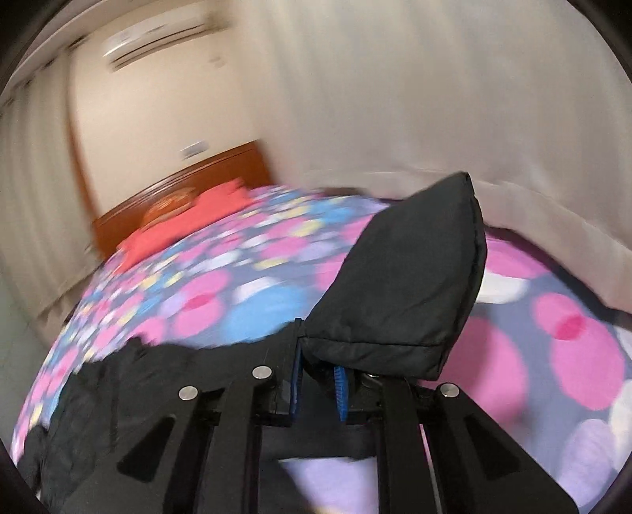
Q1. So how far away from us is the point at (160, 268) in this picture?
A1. 79.4 cm

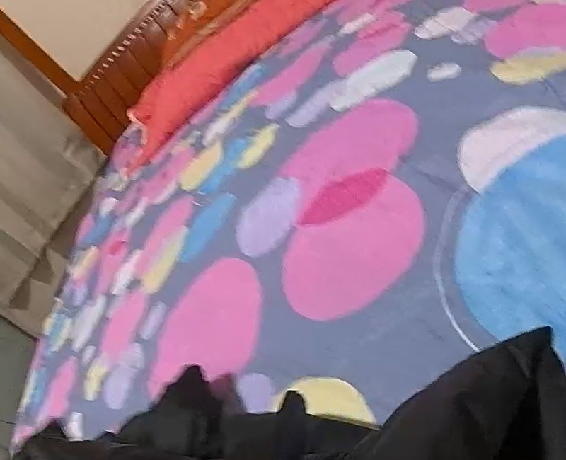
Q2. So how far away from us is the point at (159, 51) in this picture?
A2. 147.7 cm

